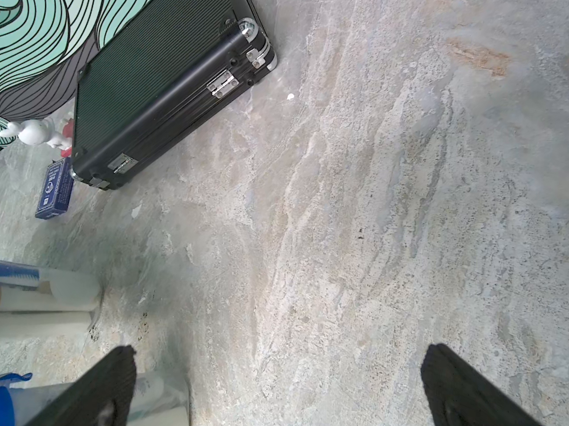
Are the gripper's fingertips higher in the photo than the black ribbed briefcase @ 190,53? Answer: No.
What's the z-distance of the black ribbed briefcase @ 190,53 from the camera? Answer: The camera is 33.5 cm from the black ribbed briefcase @ 190,53.
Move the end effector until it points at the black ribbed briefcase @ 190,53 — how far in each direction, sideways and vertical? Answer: The move is 9.6 cm left and 7.1 cm up.
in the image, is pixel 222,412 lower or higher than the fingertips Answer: In the image, pixel 222,412 appears lower than the fingertips.
